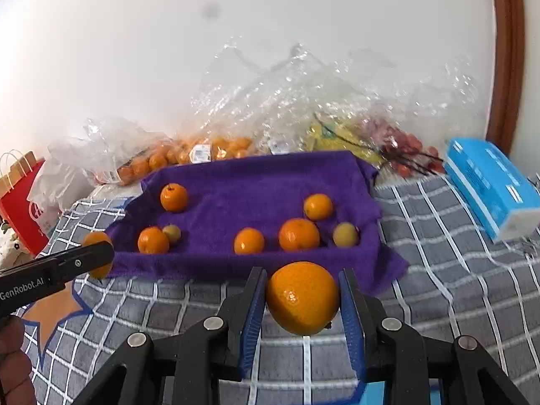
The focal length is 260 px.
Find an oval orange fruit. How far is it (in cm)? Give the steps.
Pixel: (249, 241)
Endpoints: (234, 242), (264, 239)
Apparent span = √((264 - 234)² + (242 - 239)²) = 30 px
Real span ≈ 3.2 cm
Distance from the camera = focal length · real span / apparent span = 260 · 3.2 / 30 = 27.7 cm
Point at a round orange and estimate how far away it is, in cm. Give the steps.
Pixel: (298, 234)
Endpoints: (278, 236), (318, 231)
Apparent span = √((318 - 278)² + (236 - 231)²) = 40 px
Real span ≈ 4.2 cm
Distance from the camera = focal length · real span / apparent span = 260 · 4.2 / 40 = 27.3 cm
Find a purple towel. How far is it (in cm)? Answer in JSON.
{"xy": [263, 192], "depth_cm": 37.7}
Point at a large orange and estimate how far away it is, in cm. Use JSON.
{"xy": [303, 294], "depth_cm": 10.3}
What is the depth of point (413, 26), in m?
0.38
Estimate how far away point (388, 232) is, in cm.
29.0
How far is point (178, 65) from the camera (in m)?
0.43
